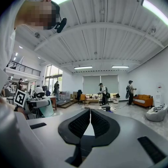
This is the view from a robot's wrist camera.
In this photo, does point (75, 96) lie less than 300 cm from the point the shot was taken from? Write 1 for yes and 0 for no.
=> 0
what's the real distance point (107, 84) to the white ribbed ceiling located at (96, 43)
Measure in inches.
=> around 142.8 in
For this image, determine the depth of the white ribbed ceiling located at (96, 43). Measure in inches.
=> around 61.9 in
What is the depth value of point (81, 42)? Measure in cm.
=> around 162.7 cm
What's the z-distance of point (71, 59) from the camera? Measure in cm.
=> around 276.8 cm
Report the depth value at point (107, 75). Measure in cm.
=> around 437.2 cm
